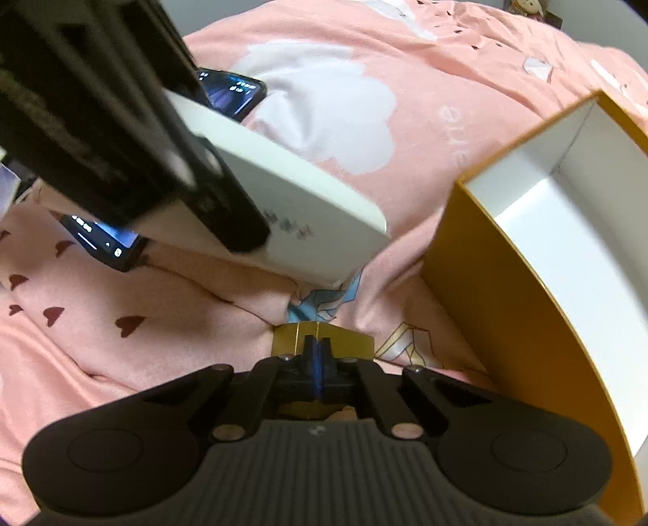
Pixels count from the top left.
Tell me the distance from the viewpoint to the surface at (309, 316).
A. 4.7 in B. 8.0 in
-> B
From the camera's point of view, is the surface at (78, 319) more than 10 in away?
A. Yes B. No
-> B
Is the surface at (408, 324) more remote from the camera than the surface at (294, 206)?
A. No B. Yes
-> B
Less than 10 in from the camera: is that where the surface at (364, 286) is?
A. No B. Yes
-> B
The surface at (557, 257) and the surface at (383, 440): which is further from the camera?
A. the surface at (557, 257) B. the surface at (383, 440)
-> A
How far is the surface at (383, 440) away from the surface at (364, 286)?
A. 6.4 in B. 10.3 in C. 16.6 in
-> A
